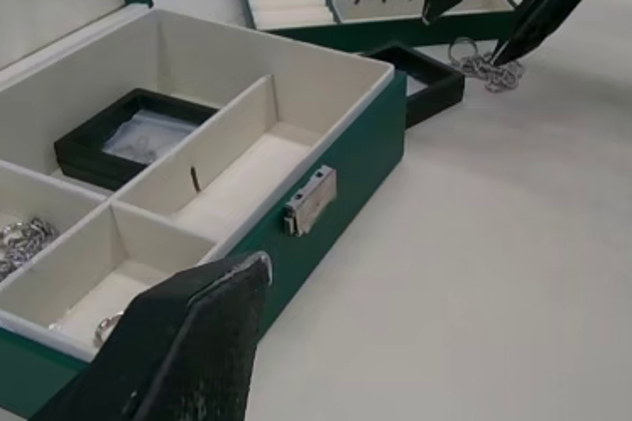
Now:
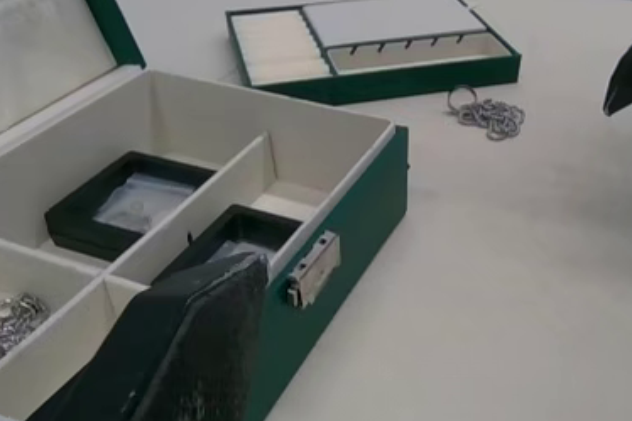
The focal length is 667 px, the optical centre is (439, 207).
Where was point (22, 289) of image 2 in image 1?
[33, 214]
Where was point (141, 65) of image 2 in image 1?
[148, 4]
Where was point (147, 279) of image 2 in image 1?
[151, 208]
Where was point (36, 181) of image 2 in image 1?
[46, 112]
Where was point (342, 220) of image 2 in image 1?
[338, 156]
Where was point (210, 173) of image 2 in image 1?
[213, 111]
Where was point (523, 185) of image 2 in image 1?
[518, 135]
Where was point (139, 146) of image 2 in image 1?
[145, 83]
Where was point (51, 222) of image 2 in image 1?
[60, 152]
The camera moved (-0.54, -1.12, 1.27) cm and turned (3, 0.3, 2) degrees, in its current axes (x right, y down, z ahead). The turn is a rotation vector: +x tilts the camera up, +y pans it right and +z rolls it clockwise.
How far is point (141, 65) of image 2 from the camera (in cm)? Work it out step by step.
In image 1: (148, 4)
Lens distortion: small
With the camera's turn undone = (148, 4) rotated by (-3, -0.3, -2) degrees = (142, 51)
Parallax in y = 51 - 65 = -14 px
Pixels from centre = 51 - 207 = -156 px
Depth = (focal length * move down - pixels from centre * move ahead) / parallax = (667 * (-1.12) - (-156) * 1.27) / (-14) = (-747.04 - (-198.12)) / (-14) = -548.92 / (-14) = 39.2 cm
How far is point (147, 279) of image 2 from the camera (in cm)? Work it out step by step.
In image 1: (151, 208)
Lens distortion: small
With the camera's turn undone = (151, 208) rotated by (-3, -0.3, -2) degrees = (147, 253)
Parallax in y = 253 - 279 = -26 px
Pixels from centre = 253 - 207 = 46 px
Depth = (focal length * move down - pixels from centre * move ahead) / parallax = (667 * (-1.12) - 46 * 1.27) / (-26) = (-747.04 - 58.42) / (-26) = -805.46 / (-26) = 31.0 cm
